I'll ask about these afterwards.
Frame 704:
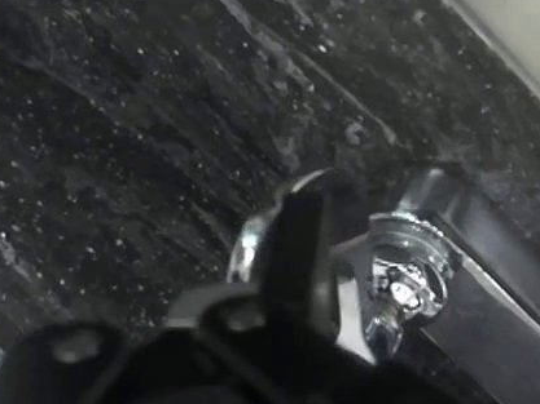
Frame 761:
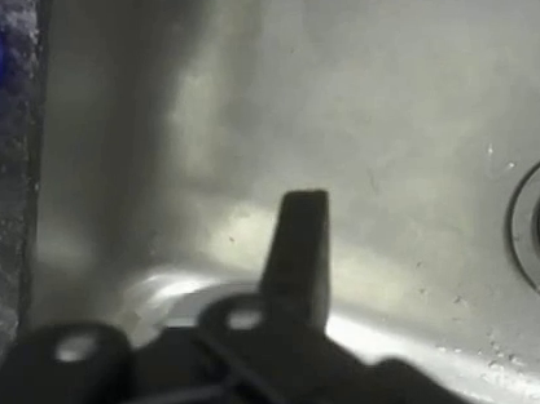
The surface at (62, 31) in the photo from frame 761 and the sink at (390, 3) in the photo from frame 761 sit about 16.6 centimetres from each other.
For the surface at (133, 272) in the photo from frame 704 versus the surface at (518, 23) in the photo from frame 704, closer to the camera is the surface at (518, 23) in the photo from frame 704.
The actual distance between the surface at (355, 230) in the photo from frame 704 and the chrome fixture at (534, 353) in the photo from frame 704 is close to 7.6 centimetres.
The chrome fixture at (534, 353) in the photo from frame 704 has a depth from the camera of 32.0 centimetres.
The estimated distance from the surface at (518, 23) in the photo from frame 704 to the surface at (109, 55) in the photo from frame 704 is 14.7 centimetres.
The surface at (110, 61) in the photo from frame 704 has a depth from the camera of 34.7 centimetres.
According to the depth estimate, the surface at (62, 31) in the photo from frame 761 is 40.2 centimetres from the camera.
